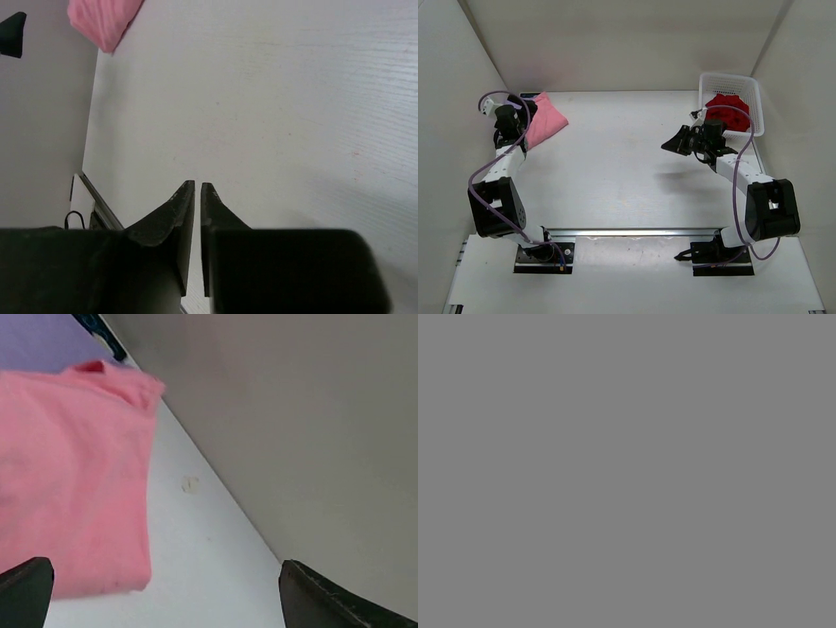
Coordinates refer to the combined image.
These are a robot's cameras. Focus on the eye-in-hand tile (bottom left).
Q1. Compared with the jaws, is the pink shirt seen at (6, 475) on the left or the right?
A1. left

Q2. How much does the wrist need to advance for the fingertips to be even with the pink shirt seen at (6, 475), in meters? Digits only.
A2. 0.106

